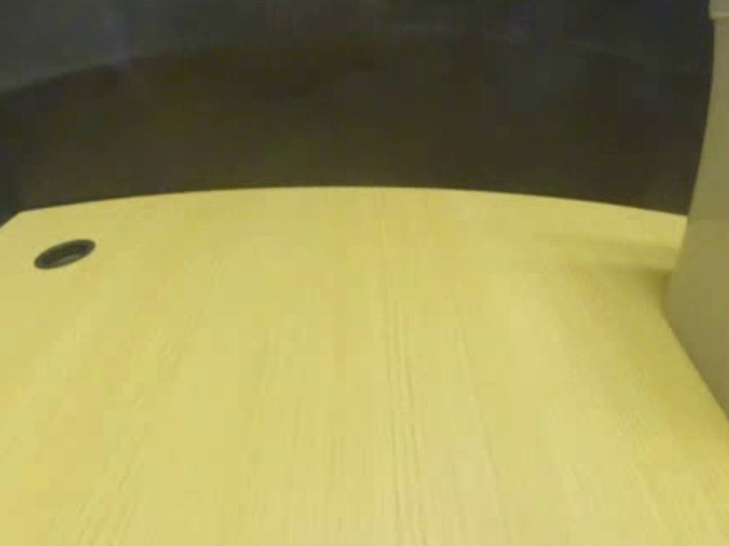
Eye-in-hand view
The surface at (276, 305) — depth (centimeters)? 34.1
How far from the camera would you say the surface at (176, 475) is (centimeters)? 20.7
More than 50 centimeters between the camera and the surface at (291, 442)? Nope.
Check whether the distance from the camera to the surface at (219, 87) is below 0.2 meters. Nope.
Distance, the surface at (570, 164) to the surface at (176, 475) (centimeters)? 51.0
